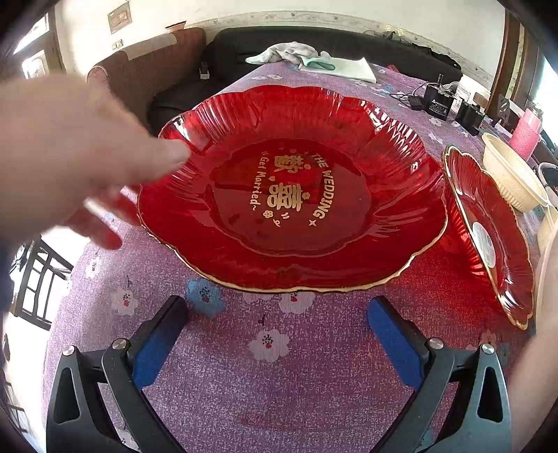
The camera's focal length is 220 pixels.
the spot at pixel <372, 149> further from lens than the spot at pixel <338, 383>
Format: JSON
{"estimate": true}
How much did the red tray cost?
Can't tell from the photo.
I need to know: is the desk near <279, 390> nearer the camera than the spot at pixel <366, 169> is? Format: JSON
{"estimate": true}
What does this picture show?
A shiny red tray with gold characters is held above a table with a purple flowered covering, with black gripper fingers in front, a blurry hand at the left and other items around the table.
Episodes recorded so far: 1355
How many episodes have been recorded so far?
1355 episodes have been recorded so far.
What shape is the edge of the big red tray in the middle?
It is rounded with a wavy, scalloped edge.
